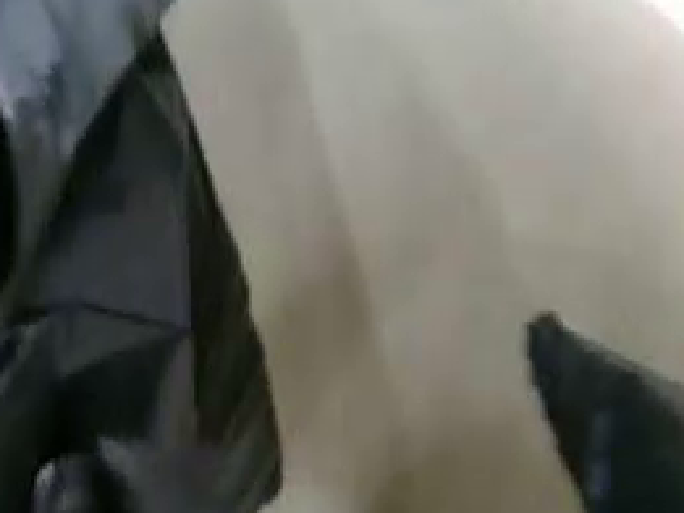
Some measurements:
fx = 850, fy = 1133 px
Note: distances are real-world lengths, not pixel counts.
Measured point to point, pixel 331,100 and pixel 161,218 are 94 mm apart.
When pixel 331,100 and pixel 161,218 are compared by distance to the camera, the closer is pixel 161,218.
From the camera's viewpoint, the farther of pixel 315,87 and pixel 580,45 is pixel 315,87.
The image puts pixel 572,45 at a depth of 189 mm.
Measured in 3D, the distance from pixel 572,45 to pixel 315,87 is 65 mm.
